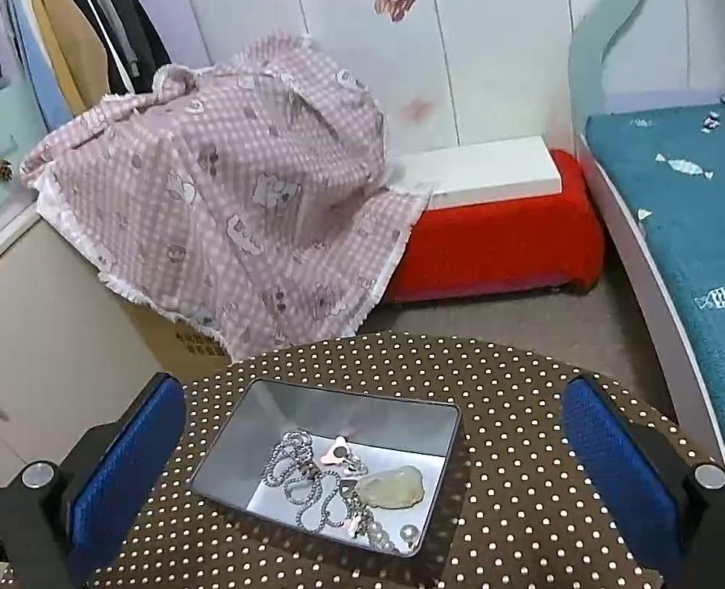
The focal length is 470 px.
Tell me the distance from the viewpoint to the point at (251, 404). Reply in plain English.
About 307 millimeters.
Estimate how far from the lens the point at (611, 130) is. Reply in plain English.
Approximately 1160 millimeters.
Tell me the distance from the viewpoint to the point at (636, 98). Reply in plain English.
1190 millimeters from the camera.
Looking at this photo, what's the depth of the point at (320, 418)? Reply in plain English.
The depth is 316 millimeters.
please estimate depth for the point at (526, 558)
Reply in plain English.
About 233 millimeters.
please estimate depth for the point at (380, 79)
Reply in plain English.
1335 millimeters from the camera.
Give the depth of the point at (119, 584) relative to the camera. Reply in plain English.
The camera is 269 millimeters from the point at (119, 584).
